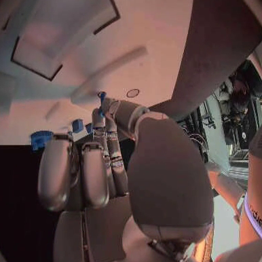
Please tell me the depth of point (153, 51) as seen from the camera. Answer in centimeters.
8.8 centimeters

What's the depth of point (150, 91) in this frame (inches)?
6.5 inches

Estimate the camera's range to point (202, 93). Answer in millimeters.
245 millimeters

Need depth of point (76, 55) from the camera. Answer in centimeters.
6.6 centimeters

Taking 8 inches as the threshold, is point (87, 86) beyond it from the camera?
no

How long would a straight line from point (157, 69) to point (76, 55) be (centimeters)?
9.9 centimeters

